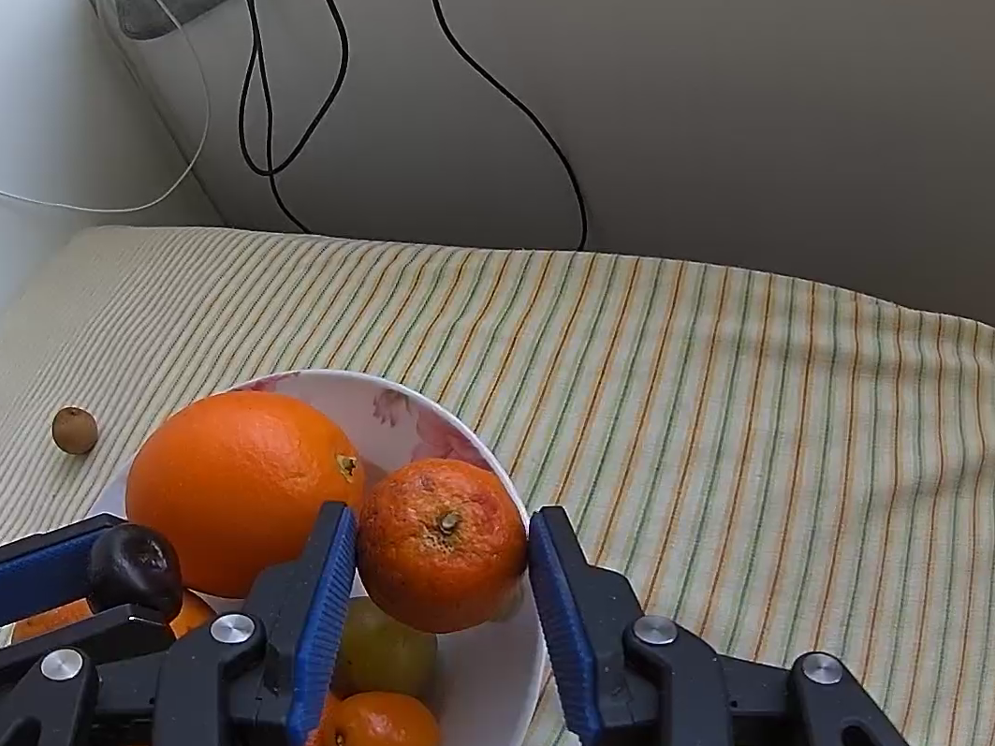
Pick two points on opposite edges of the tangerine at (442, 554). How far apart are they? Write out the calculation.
Physical span ≈ 3.8 cm
Endpoints: (442, 457), (442, 634)
Apparent span = 634 - 457 = 177 px
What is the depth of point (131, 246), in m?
0.395
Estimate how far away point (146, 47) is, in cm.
42.8
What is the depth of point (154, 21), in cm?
39.3
